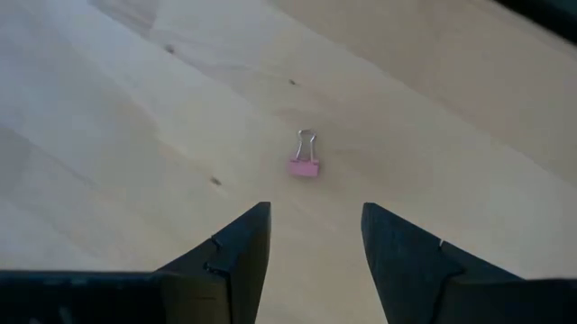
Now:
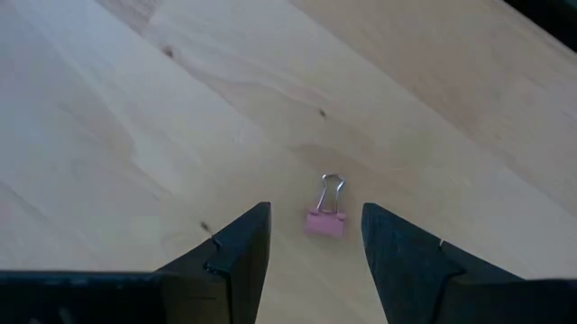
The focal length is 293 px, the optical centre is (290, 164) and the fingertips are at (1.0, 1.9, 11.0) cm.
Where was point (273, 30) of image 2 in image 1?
[250, 22]
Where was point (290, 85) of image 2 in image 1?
[268, 65]
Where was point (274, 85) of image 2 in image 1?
[255, 66]
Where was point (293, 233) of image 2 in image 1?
[280, 178]
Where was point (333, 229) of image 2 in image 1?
[310, 172]
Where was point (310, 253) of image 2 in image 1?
[294, 192]
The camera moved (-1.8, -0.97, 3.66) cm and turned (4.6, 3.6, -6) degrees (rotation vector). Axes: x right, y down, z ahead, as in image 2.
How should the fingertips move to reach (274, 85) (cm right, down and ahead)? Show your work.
In image 1: (255, 66)
Lens distortion: small
With the camera's turn undone = (255, 66) rotated by (-4.6, -3.6, 6) degrees = (246, 87)
Shift in x = 246 − 274 = -28 px
Pixels from centre = 246 − 290 = -44 px
Depth = (focal length × move right − pixels from centre × move ahead) ÷ shift = (293 × (-1.8) − (-44) × 3.66) ÷ (-28) = (-527.4 − (-161.04)) ÷ (-28) = -366.36 ÷ (-28) = 13.1 cm
Right of the camera = (x − centre x) × depth ÷ focal length = (274 − 290) × 13.1 ÷ 293 = -0.7 cm
Down from the camera = (y − centre y) × depth ÷ focal length = (85 − 164) × 13.1 ÷ 293 = -3.5 cm
From the fingertips = (right, down, depth) − fingertips = (-0.7, -3.5, 13.1) − (1.0, 1.9, 11.0) = (-1.7, -5.4, 2.1) cm
Between the fingers? no
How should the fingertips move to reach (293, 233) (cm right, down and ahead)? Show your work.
In image 1: (280, 178)
Lens distortion: small
With the camera's turn undone = (280, 178) rotated by (-4.6, -3.6, 6) degrees = (259, 200)
Shift in x = 259 − 293 = -34 px
Pixels from centre = 259 − 290 = -31 px
Depth = (focal length × move right − pixels from centre × move ahead) ÷ shift = (293 × (-1.8) − (-31) × 3.66) ÷ (-34) = (-527.4 − (-113.46)) ÷ (-34) = -413.94 ÷ (-34) = 12.2 cm
Right of the camera = (x − centre x) × depth ÷ focal length = (293 − 290) × 12.2 ÷ 293 = 0.1 cm
Down from the camera = (y − centre y) × depth ÷ focal length = (233 − 164) × 12.2 ÷ 293 = 2.9 cm
From the fingertips = (right, down, depth) − fingertips = (0.1, 2.9, 12.2) − (1.0, 1.9, 11.0) = (-0.9, 1.0, 1.2) cm
Between the fingers? maybe
